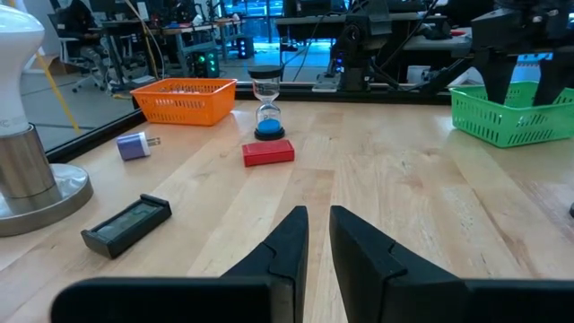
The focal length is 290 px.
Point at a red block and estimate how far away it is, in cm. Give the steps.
Pixel: (267, 152)
Edge pixels: (243, 155), (294, 149)
Apparent span = √((294 - 243)² + (155 - 149)²) = 51 px
Real span ≈ 6.1 cm
Distance from the camera = focal length × real span / apparent span = 290 × 6.1 / 51 = 34.7 cm
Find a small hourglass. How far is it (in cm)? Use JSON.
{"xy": [265, 74], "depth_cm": 37.9}
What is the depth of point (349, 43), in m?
0.539
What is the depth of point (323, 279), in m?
0.199
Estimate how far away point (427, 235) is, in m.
0.234
